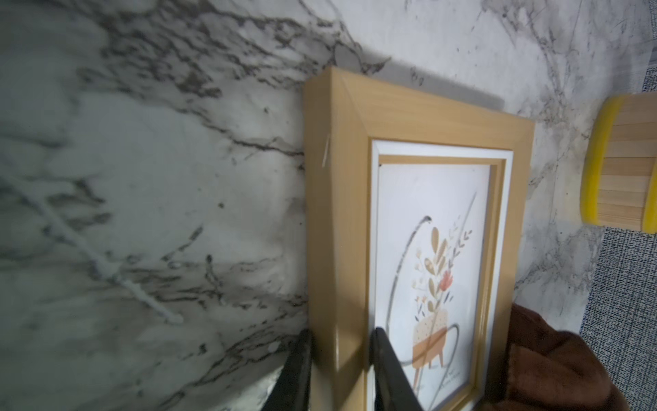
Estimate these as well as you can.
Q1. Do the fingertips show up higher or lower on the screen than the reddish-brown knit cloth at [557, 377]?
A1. higher

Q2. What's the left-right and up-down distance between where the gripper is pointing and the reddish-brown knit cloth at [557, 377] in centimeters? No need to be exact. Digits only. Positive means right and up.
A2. 14, -6

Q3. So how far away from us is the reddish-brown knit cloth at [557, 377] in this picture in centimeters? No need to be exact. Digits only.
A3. 14

